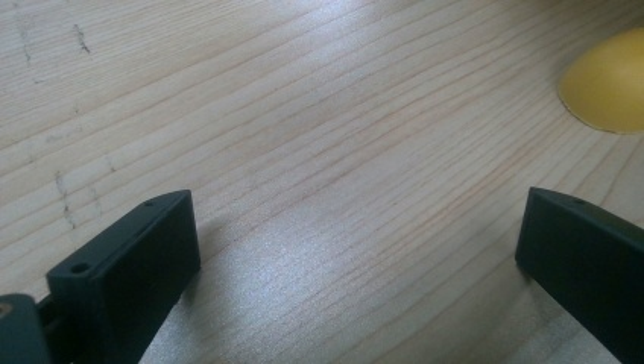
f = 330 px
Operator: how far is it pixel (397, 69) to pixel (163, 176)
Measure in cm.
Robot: 9.6 centimetres or so.
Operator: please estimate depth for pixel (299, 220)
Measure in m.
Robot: Approximately 0.104 metres.
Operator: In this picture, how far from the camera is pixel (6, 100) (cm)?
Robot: I'd say 12.5 centimetres.
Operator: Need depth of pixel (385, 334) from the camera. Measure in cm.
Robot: Close to 8.9 centimetres.
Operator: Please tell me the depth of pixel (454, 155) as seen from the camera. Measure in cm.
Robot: Its depth is about 11.4 centimetres.
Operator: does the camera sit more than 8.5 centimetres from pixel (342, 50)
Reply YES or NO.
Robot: YES
